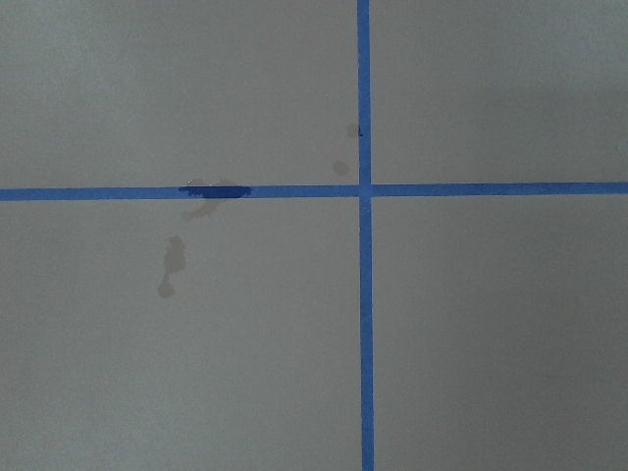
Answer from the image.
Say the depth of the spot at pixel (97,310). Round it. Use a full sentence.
The spot at pixel (97,310) is at a depth of 15 inches.

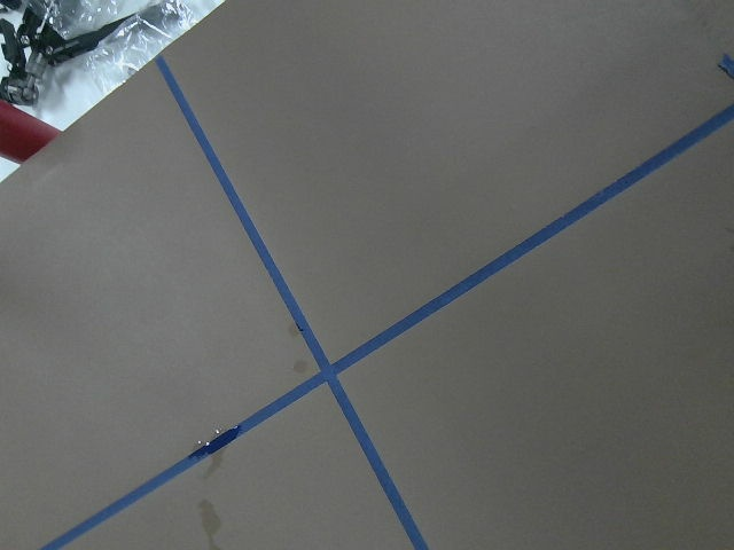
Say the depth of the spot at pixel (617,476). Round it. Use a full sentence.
The spot at pixel (617,476) is at a depth of 15 inches.

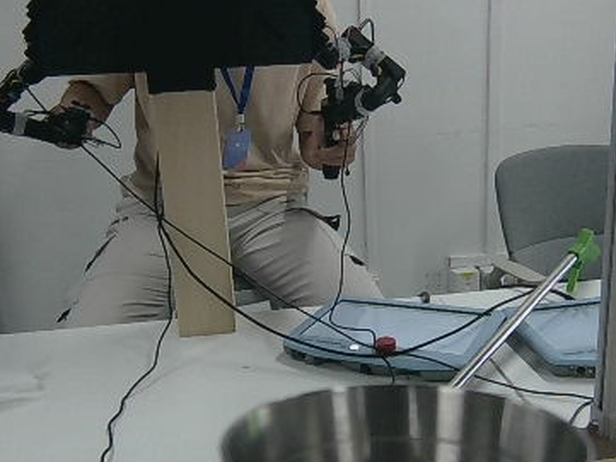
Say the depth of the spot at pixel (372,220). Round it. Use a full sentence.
The spot at pixel (372,220) is at a depth of 106 inches.

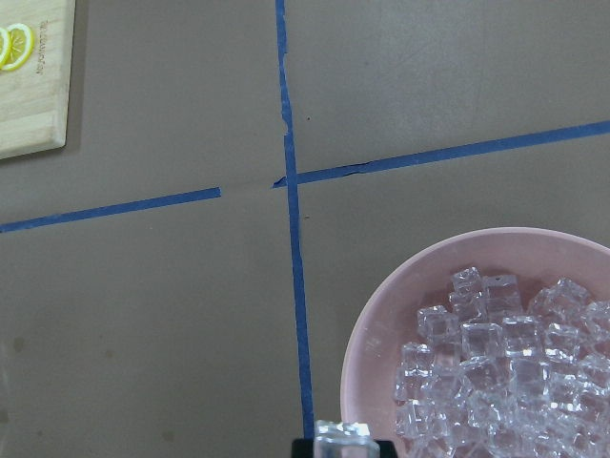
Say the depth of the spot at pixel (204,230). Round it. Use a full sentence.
The spot at pixel (204,230) is at a depth of 17 inches.

